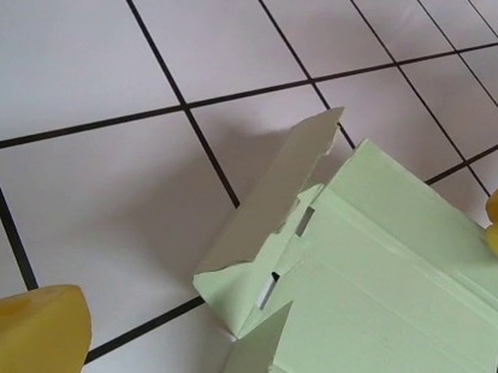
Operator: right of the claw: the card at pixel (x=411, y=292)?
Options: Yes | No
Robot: Yes
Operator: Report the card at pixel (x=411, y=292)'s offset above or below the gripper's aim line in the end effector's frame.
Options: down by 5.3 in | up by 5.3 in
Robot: down by 5.3 in
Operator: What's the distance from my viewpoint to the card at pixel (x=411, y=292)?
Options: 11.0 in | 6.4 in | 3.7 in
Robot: 11.0 in
